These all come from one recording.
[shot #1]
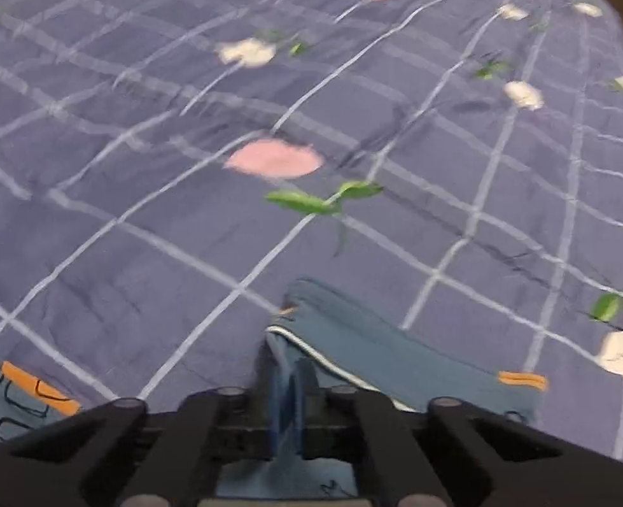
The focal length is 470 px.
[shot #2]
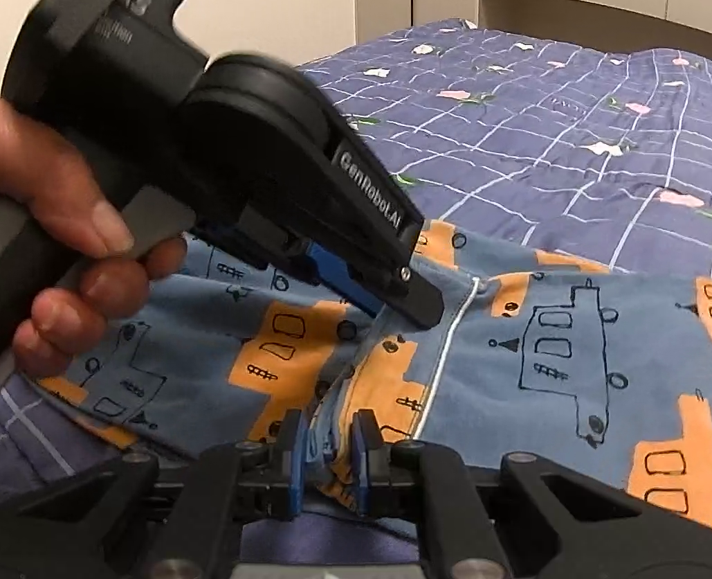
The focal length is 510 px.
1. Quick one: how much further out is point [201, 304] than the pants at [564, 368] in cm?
5.5 centimetres
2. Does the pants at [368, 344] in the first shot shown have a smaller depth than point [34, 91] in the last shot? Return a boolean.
False
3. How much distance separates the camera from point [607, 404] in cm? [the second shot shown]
17.5 centimetres
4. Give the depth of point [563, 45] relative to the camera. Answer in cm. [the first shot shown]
52.9 centimetres
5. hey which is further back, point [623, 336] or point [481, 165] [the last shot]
Point [481, 165]
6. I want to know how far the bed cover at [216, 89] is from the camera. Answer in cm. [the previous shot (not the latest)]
31.3 centimetres
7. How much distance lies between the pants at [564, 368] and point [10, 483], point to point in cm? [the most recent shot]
23.5 centimetres
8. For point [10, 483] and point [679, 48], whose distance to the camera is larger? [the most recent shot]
Point [679, 48]
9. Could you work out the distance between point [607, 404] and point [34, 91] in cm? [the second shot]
21.6 centimetres
